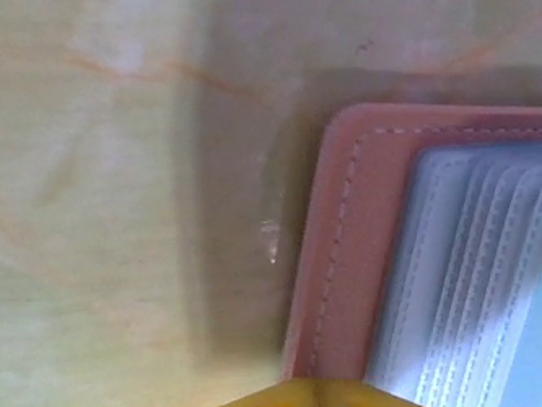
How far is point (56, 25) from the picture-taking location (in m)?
0.063

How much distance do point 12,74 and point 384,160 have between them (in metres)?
0.046

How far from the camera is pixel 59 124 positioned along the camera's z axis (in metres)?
0.067

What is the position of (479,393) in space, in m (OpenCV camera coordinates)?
(0.032, 0.029, 0.097)

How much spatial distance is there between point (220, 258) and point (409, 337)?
3.2 cm

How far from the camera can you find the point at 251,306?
0.089 meters

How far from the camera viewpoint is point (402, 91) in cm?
8.5

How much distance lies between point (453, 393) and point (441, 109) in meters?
0.043

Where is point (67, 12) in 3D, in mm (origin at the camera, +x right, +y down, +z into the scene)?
(-20, -19, 63)

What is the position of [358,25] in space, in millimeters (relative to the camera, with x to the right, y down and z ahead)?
(11, -22, 78)

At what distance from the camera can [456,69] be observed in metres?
0.088

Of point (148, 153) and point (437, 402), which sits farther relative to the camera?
point (437, 402)

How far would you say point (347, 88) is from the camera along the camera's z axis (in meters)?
0.081

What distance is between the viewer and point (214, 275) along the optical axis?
0.084 metres

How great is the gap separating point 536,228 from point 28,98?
6.5 cm

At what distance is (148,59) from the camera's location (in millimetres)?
68

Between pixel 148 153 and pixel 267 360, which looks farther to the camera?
pixel 267 360

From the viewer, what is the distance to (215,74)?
0.237ft

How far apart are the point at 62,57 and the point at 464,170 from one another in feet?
0.173

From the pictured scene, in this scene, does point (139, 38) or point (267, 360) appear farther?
point (267, 360)

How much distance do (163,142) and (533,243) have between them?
0.168ft
